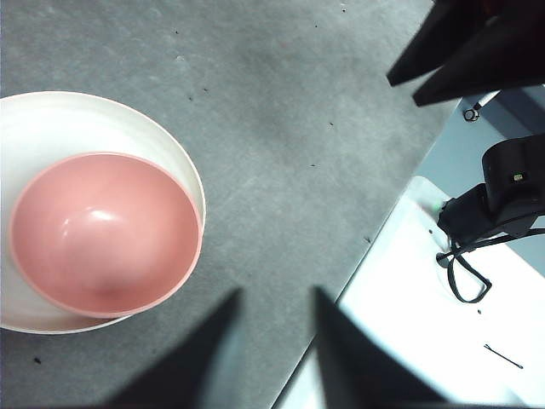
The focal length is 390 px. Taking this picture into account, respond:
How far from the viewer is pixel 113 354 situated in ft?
0.916

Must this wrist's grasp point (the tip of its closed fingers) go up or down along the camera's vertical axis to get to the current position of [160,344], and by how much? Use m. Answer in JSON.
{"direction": "down", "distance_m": 0.076}

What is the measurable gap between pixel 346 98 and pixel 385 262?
240mm

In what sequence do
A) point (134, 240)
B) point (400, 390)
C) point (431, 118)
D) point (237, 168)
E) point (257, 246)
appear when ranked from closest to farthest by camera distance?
point (400, 390) < point (134, 240) < point (257, 246) < point (237, 168) < point (431, 118)

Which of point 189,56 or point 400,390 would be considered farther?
point 189,56

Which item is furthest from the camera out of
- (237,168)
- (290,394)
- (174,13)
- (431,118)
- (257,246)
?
(431,118)

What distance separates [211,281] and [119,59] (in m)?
0.248

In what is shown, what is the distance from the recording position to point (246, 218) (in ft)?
1.245

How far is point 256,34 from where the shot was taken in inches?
20.34

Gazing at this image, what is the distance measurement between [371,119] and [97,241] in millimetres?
408

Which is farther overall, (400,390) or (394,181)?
(394,181)

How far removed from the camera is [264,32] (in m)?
0.526

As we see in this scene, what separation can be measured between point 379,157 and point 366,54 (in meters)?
0.204

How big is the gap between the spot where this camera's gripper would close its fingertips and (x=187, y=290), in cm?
21.8

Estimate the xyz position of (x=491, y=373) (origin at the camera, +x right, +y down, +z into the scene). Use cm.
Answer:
(23.0, 18.2, 41.9)

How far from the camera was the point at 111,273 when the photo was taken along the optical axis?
9.55 inches

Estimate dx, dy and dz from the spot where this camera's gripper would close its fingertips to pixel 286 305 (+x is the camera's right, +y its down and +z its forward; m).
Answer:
(0.006, 0.063, 0.232)

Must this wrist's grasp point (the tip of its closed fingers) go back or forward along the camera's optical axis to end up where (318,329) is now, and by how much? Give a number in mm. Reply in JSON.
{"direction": "back", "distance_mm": 25}

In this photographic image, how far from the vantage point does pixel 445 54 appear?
0.676ft

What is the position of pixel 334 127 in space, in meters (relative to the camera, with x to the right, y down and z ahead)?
(0.071, -0.100, 0.499)

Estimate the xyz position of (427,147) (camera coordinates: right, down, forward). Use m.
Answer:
(0.218, -0.084, 0.568)

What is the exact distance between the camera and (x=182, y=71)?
42.8 cm

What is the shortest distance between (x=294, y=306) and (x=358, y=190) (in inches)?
6.88

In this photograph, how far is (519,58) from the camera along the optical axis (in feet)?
0.517

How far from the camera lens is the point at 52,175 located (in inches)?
8.82

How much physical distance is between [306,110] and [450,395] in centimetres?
35.4

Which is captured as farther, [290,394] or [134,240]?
[290,394]
